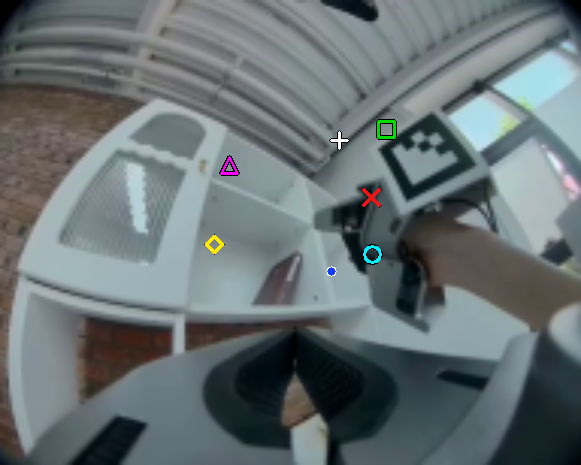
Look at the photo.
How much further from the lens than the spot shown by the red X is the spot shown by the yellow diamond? Around 0.435 m, I think.
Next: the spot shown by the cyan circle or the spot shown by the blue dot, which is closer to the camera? The spot shown by the cyan circle is nearer.
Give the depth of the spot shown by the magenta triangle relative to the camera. Looks like 0.663 m.
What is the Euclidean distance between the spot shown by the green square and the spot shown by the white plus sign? 0.432 m
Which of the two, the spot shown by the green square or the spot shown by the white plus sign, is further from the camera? Probably the spot shown by the white plus sign.
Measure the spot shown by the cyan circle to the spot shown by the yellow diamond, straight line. My estimate is 0.565 m.
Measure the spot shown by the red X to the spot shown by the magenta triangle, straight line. My estimate is 0.685 m.
